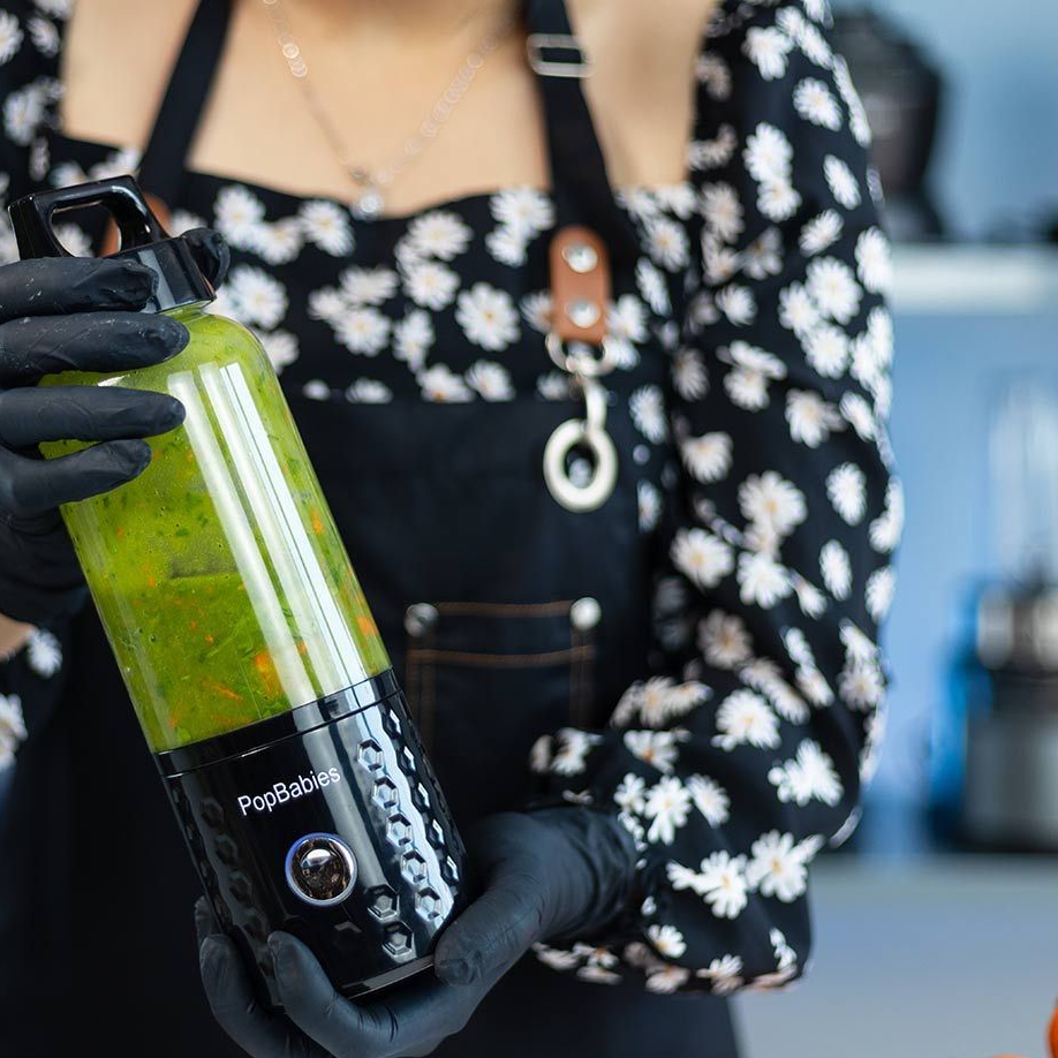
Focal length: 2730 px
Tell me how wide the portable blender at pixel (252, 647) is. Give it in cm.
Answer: 8.4 centimetres
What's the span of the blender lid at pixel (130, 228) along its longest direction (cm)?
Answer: 7.1 centimetres
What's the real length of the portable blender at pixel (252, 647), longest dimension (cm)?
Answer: 28.7 centimetres
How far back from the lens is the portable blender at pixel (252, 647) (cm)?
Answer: 91.0 centimetres
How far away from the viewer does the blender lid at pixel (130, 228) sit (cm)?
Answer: 93.4 centimetres
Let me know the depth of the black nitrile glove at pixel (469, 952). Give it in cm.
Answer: 93.6 centimetres
